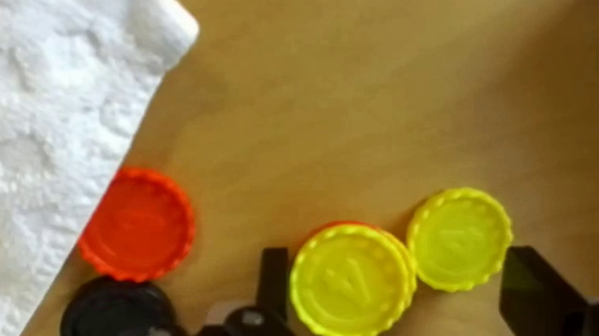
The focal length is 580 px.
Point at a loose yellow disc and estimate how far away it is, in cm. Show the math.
Position in the image: (460, 238)
Edge pixels: (413, 261), (507, 214)
Apparent span = sqrt((507 - 413)^2 + (261 - 214)^2) = 105 px
Real span ≈ 3.1 cm
Depth = focal length * real span / apparent span = 580 * 3.1 / 105 = 17.1 cm
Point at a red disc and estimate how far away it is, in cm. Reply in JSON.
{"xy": [139, 225], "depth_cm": 15.7}
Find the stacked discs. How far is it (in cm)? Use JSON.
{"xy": [349, 282], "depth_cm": 16.6}
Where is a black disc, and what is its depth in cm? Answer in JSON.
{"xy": [112, 318], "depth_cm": 16.5}
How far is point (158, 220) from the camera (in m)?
0.157
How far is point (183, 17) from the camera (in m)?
0.126
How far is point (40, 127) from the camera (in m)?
0.128
